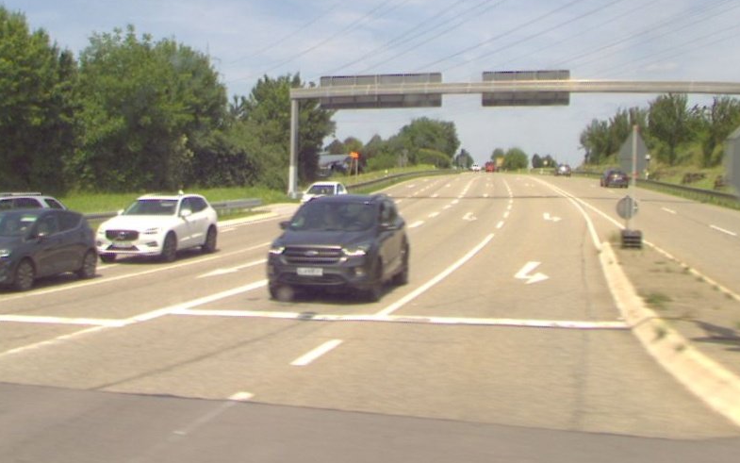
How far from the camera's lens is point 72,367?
8.90 meters

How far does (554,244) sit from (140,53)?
94.2 feet

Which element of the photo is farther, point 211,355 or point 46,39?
point 46,39

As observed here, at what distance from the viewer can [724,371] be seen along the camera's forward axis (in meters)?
8.25

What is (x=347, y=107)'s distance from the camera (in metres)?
57.9

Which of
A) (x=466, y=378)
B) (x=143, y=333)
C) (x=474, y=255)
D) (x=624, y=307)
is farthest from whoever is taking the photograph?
(x=474, y=255)

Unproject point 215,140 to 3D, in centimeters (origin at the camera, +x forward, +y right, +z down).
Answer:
(5556, -947, -533)

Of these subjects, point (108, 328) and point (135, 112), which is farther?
point (135, 112)

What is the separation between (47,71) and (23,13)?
3.61 m

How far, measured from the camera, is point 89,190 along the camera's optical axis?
46249 millimetres

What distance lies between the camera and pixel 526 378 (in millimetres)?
8762

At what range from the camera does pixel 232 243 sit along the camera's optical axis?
28.9 metres

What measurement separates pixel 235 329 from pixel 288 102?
53.7 m

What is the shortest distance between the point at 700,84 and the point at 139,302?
45.5 metres

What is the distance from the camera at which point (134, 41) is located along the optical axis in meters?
47.6

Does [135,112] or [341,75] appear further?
[341,75]

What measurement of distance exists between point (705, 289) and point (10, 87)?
106 ft

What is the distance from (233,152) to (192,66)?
5.67m

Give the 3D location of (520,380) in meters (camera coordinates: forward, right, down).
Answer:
(8.63, 1.32, 1.29)

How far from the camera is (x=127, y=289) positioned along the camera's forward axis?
1673 cm

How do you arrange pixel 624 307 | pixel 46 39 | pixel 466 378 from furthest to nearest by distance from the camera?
1. pixel 46 39
2. pixel 624 307
3. pixel 466 378

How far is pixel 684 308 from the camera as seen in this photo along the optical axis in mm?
12711

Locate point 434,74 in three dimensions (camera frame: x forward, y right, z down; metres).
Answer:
(56.94, 3.74, -9.23)
